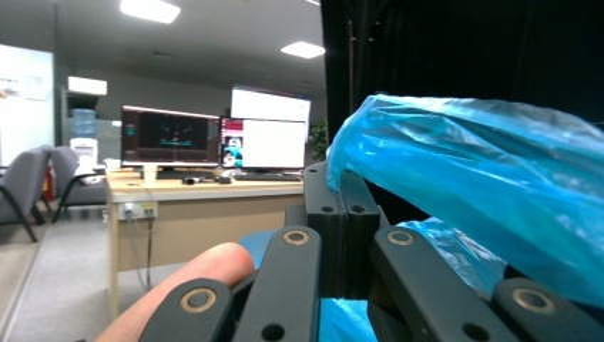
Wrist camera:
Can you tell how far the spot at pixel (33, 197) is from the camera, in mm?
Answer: about 2790 mm
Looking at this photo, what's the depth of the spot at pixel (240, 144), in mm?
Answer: about 2214 mm
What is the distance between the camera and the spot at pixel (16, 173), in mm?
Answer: about 2554 mm
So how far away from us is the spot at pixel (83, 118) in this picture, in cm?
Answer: about 410.0 cm
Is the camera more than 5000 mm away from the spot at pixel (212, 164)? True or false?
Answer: false
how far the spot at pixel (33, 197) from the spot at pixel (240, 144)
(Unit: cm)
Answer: about 212.5 cm
